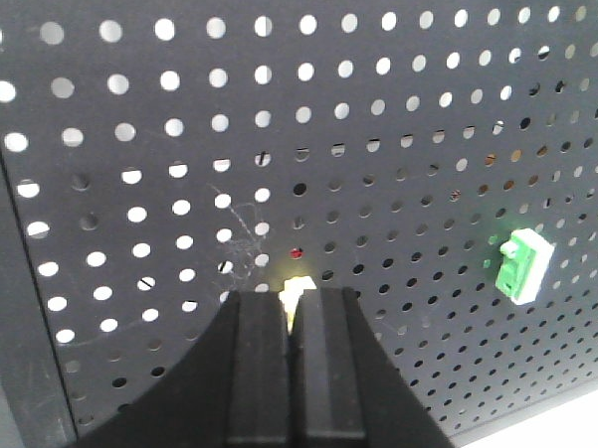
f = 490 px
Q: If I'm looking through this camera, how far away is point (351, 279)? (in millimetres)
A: About 228 millimetres.
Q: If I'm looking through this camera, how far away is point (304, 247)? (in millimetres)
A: About 209 millimetres.
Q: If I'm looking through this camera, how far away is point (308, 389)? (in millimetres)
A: About 78 millimetres.
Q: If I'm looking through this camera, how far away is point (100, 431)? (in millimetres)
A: About 64 millimetres.
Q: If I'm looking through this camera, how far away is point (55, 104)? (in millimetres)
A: About 147 millimetres.
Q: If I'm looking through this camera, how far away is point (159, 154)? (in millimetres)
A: About 167 millimetres.
